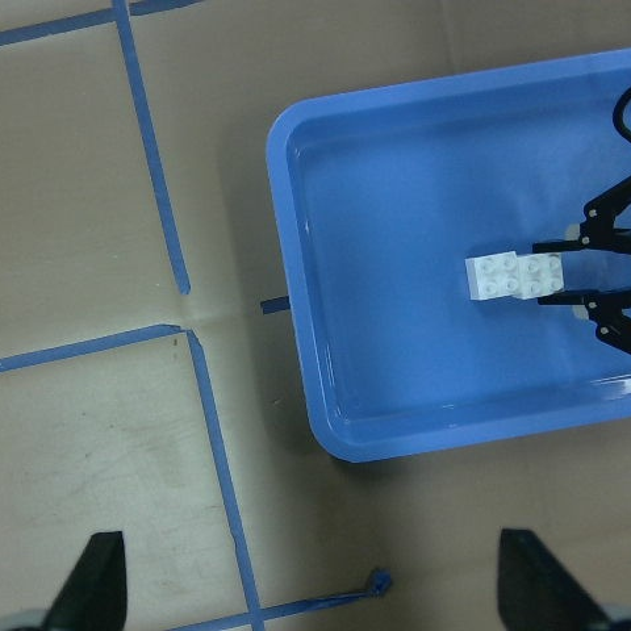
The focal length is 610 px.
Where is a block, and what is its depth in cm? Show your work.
Pixel: (513, 275)
Edges: (467, 276), (562, 274)
Size in the image = sqrt((562 - 467)**2 + (276 - 274)**2) = 95 px
True size ~ 6.9 cm
Depth = focal length * true size / size in the image = 610 * 6.9 / 95 = 44.3 cm
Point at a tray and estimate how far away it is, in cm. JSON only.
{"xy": [397, 370], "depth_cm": 47.6}
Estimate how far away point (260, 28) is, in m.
0.46
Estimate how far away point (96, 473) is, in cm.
47.8
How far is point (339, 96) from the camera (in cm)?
43.5
